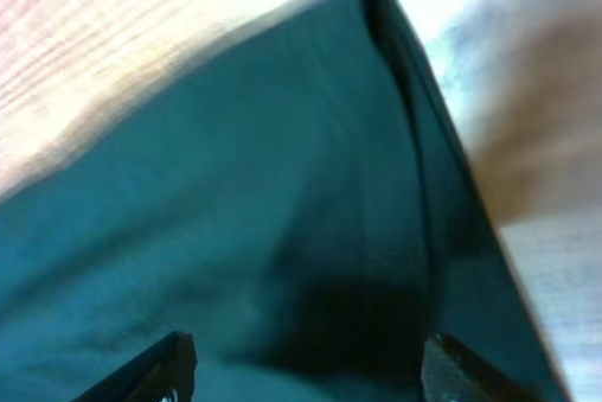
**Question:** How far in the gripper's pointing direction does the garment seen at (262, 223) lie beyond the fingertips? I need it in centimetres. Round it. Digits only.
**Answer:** 5

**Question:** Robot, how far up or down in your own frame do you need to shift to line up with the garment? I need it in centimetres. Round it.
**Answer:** up 1

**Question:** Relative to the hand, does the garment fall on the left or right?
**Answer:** left

